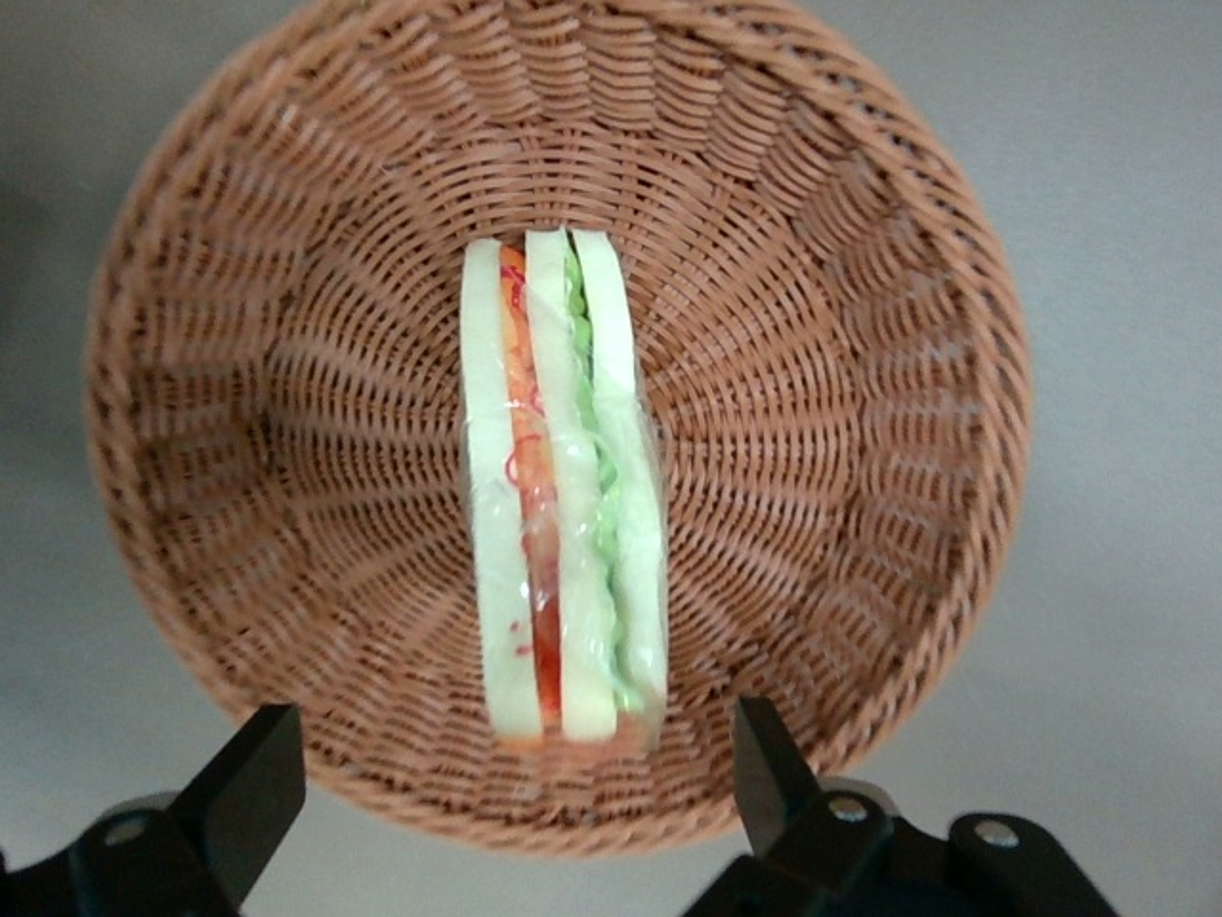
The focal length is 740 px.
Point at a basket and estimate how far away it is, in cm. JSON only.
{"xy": [833, 344], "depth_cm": 25.9}
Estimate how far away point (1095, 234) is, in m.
0.26
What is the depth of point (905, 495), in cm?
25.2
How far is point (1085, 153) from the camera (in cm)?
25.1
